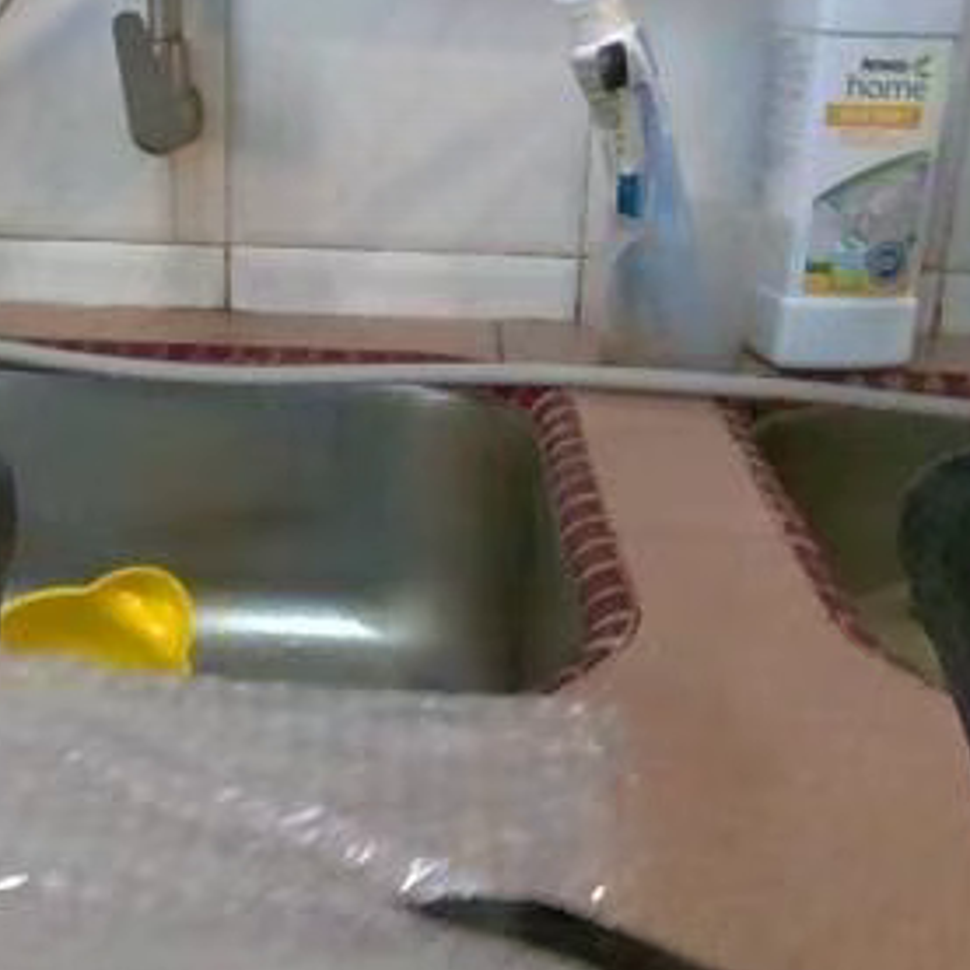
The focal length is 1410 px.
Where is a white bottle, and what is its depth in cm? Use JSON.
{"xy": [870, 8], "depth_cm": 62.6}
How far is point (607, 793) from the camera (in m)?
0.338
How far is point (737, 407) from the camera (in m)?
0.642
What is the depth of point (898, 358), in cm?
67.8
